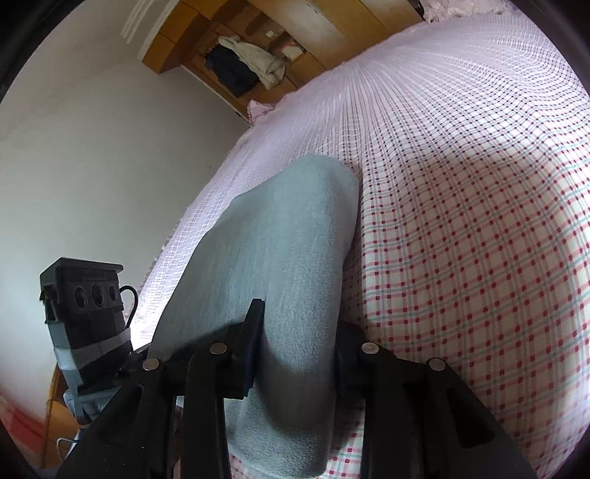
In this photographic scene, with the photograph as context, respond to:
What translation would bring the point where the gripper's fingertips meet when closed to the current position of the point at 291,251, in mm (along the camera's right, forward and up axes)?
(-3, 4, 34)

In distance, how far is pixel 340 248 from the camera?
124 mm

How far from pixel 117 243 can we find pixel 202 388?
1.879 metres

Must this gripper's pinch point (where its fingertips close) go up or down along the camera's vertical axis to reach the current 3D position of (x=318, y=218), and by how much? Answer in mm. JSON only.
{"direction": "up", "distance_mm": 54}

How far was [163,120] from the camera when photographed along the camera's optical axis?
190.7 centimetres

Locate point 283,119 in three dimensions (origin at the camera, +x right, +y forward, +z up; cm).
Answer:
(-3.8, 63.0, 40.2)

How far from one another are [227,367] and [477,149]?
6.78 inches

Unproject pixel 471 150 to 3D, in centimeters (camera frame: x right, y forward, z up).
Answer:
(10.8, 9.9, 6.0)

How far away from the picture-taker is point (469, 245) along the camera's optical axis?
7.8 cm

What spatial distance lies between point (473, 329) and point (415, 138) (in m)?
0.145

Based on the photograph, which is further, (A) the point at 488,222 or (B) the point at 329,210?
(B) the point at 329,210

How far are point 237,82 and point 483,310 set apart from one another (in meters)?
3.285

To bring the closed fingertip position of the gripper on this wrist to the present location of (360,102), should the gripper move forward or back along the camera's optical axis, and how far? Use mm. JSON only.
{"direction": "forward", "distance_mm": 146}

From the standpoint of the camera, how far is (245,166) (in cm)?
52.6

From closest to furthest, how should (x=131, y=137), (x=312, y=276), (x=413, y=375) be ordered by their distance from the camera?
1. (x=413, y=375)
2. (x=312, y=276)
3. (x=131, y=137)

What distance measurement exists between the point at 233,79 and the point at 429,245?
10.718 ft

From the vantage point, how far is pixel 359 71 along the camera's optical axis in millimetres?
439

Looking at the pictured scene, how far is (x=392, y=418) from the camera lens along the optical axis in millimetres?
47

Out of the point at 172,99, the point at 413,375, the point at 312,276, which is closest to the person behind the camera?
the point at 413,375

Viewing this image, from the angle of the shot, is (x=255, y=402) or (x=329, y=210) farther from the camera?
(x=329, y=210)

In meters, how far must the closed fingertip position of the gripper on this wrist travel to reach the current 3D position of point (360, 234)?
0.058

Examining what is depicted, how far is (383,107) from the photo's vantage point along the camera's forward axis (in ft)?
0.698

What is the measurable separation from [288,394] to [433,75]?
13.30 inches

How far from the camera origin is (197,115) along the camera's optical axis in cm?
229.0

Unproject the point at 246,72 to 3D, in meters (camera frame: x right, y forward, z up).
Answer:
(-0.625, 2.200, 2.231)

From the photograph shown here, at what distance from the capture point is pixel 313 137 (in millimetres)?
303

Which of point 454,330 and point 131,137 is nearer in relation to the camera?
point 454,330
